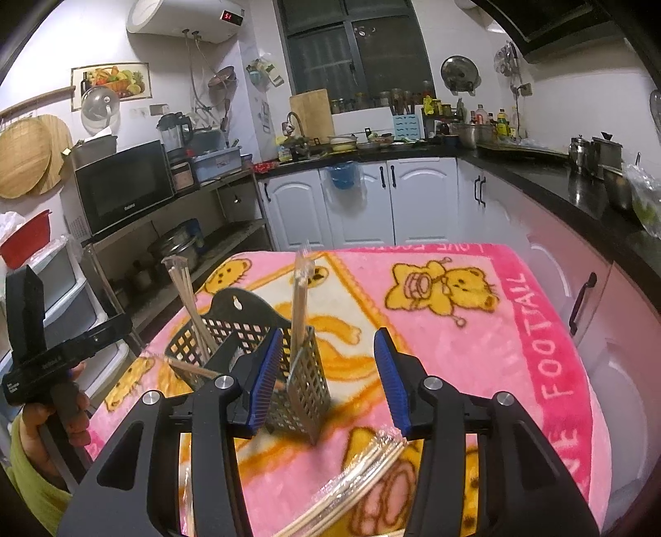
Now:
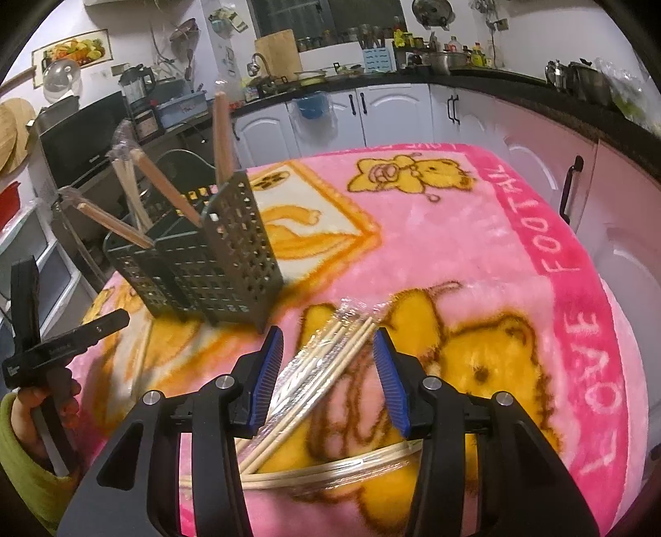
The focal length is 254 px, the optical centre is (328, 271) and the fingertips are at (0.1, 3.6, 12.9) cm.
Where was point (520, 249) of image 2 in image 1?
[526, 376]
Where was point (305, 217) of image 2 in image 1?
[347, 335]
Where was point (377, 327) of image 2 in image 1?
[405, 448]
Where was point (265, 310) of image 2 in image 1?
[317, 428]
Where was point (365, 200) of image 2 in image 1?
[401, 322]
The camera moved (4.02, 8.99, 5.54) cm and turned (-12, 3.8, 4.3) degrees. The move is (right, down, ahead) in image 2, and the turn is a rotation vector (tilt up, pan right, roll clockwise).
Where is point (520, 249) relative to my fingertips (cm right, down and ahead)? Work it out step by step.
Same point in image 1: (526, 376)
Lens distortion: too large to triangulate
Depth by eye ~ 22.0 cm
Right of the camera ~ 21.2 cm
Down from the camera ~ -2.5 cm
From the fingertips = (right, down, depth) - fingertips = (21.2, -2.5, 22.0) - (0.1, 3.6, 12.9) = (21.1, -6.1, 9.1) cm
Between the fingers? no
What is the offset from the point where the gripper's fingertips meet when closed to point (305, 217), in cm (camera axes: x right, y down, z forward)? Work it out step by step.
Same point in image 1: (347, 335)
Lens distortion: small
With the camera's turn undone = (347, 335) rotated by (12, -3.8, -4.3) degrees = (332, 280)
Shift in y = 280 - 217 = 63 px
Pixels from centre = 280 - 271 = 9 px
Depth = (focal length * move down - pixels from centre * move ahead) / shift = (254 * 8.99 - 9 * 5.54) / 63 = (2283.46 - 49.86) / 63 = 2233.6 / 63 = 35.5 cm
Right of the camera = (x - centre x) * depth / focal length = (305 - 328) * 35.5 / 254 = -3.2 cm
Down from the camera = (y - centre y) * depth / focal length = (217 - 271) * 35.5 / 254 = -7.5 cm
From the fingertips = (right, down, depth) - fingertips = (-3.2, -7.5, 35.5) - (0.1, 3.6, 12.9) = (-3.3, -11.1, 22.6) cm
Between the fingers? no
